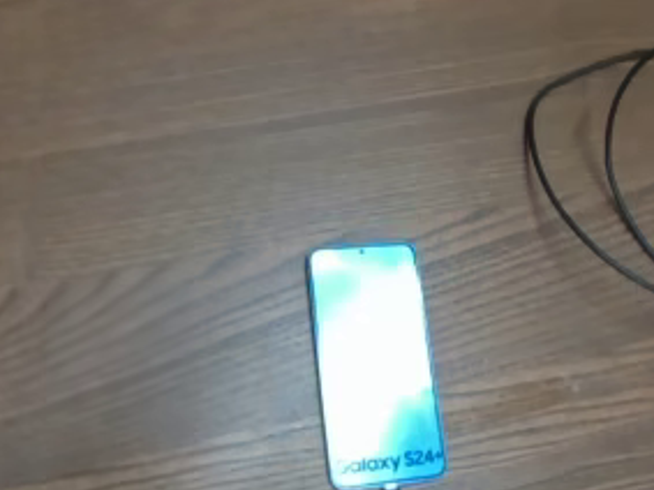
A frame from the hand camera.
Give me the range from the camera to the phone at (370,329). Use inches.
19.7
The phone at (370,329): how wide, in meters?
0.074
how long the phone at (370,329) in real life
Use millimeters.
157
